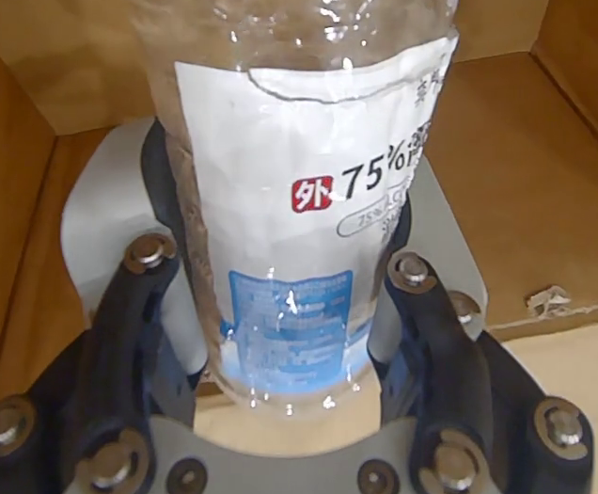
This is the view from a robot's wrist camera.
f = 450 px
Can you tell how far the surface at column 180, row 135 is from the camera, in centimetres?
Its depth is about 8.0 centimetres.
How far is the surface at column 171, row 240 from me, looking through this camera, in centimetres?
Approximately 9.2 centimetres.
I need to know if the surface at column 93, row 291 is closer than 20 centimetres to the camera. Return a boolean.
true
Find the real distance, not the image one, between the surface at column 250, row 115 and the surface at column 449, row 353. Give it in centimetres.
Estimated: 5.0 centimetres.
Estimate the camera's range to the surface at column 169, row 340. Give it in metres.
About 0.092 metres.
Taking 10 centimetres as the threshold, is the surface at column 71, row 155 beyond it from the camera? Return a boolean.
true
